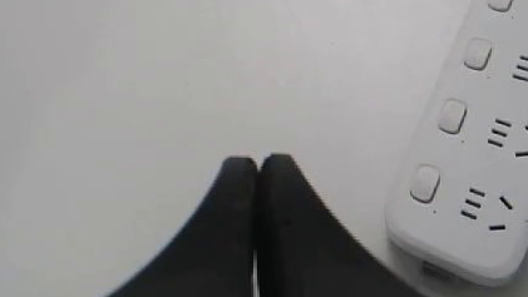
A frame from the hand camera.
The Euclidean distance from the gripper fingertips to the power strip is 27.0 cm.
